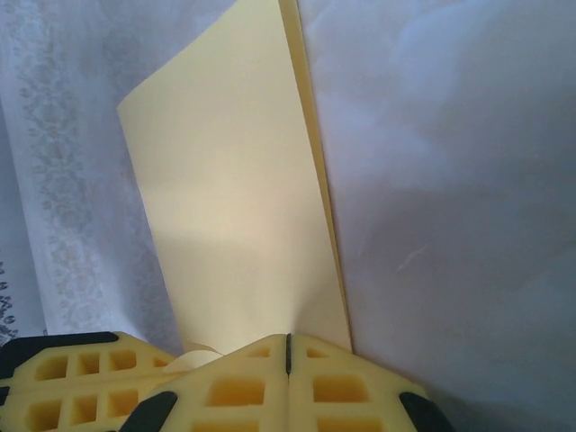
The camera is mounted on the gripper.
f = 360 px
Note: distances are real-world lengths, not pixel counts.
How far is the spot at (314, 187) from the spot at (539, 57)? The distance separating the spot at (314, 187) and the spot at (539, 57) is roughly 4.6 cm.
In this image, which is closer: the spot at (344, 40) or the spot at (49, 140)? From the camera's viewpoint, the closer of the spot at (344, 40) and the spot at (49, 140) is the spot at (344, 40).
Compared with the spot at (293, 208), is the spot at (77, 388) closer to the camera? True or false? false
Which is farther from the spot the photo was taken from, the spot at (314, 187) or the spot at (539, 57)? Of the spot at (314, 187) and the spot at (539, 57), the camera is farther from the spot at (314, 187).
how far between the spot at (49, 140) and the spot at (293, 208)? The actual distance between the spot at (49, 140) and the spot at (293, 208) is close to 29.1 cm.
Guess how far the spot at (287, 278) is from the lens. Measured from the camera, the spot at (287, 278) is 9.4 cm away.
